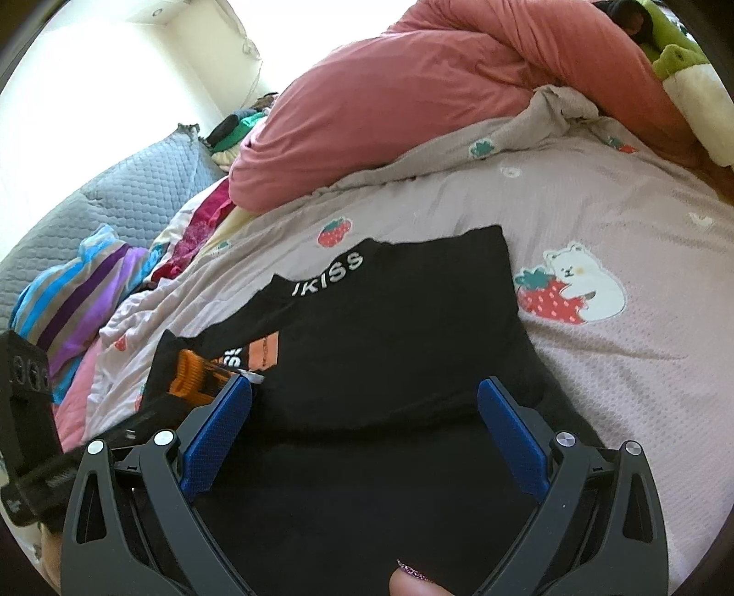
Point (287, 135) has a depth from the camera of 17.8 in.
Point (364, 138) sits 16.5 in from the camera.
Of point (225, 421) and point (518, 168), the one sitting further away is point (518, 168).
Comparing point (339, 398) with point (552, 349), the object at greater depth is point (339, 398).
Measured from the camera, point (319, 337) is 10.3 in away.
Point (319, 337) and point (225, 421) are 6.9 in apart.
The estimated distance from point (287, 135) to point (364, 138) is 6.1 in.
